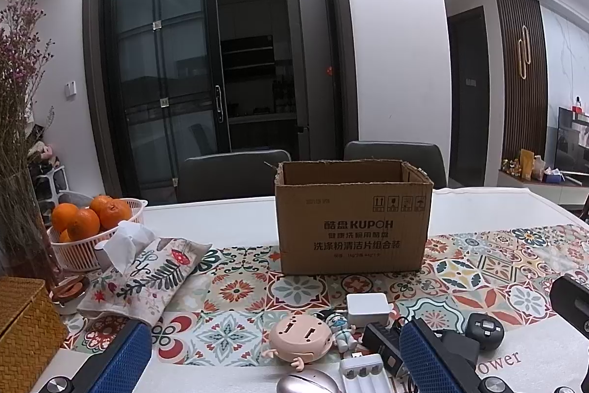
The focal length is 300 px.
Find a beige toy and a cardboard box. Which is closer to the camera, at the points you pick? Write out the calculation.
Beige toy: at (302, 339), depth ≈ 30.3 cm
Cardboard box: at (356, 216), depth ≈ 40.8 cm
Compare the depths: 30.3 < 40.8
Closer: beige toy
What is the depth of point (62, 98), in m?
1.41
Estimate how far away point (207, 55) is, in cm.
143.8
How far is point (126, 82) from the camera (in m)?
1.49
